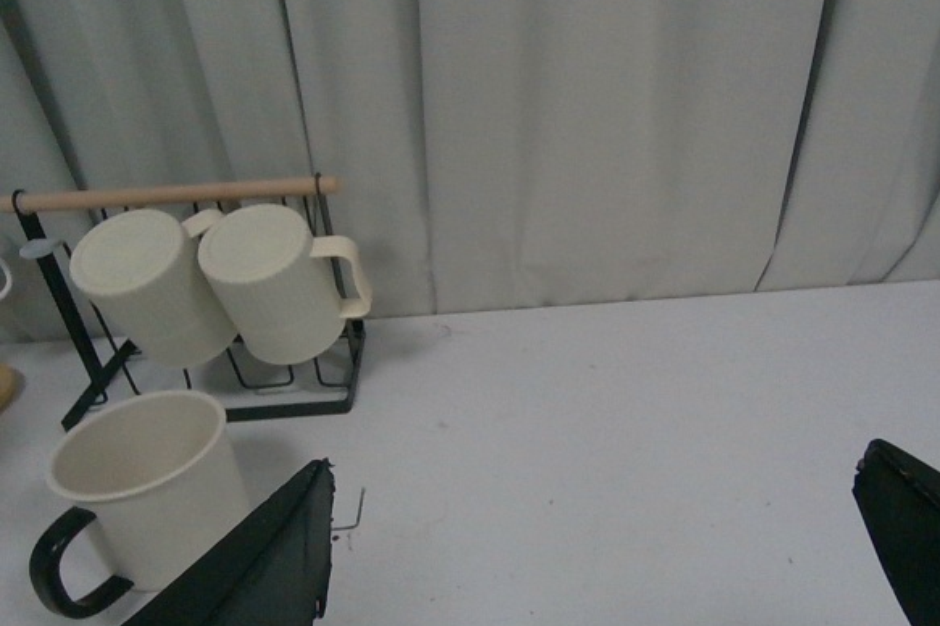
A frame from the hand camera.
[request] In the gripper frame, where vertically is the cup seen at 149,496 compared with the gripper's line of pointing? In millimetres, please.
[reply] down: 176 mm
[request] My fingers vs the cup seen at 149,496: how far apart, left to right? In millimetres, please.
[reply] left: 200 mm
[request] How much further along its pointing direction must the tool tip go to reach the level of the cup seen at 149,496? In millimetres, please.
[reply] 165 mm
